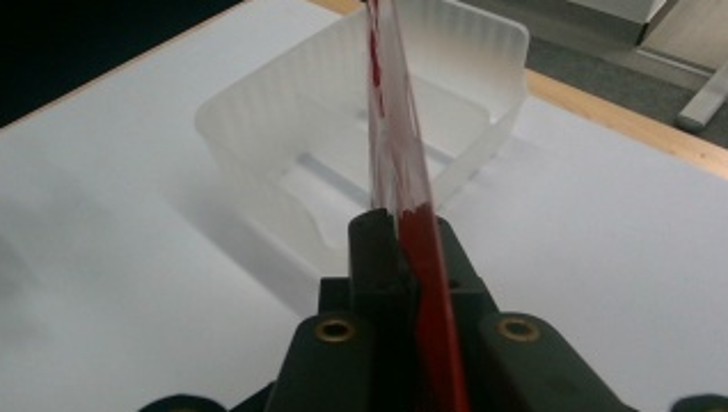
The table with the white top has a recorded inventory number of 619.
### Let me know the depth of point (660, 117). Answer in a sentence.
I'd estimate 141.6 centimetres.

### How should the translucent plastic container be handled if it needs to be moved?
It should be gripped gently by its rim or sides so that the thin plastic does not bend.

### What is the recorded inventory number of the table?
Number 619

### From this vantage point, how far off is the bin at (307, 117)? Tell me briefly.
Roughly 39.9 centimetres from the viewpoint.

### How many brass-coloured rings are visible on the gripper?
Two rings

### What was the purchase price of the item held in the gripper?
The price cannot be determined from the photo.

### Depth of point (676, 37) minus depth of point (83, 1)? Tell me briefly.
63.6 centimetres behind.

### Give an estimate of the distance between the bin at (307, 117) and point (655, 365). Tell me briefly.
Looks like 29.5 centimetres.

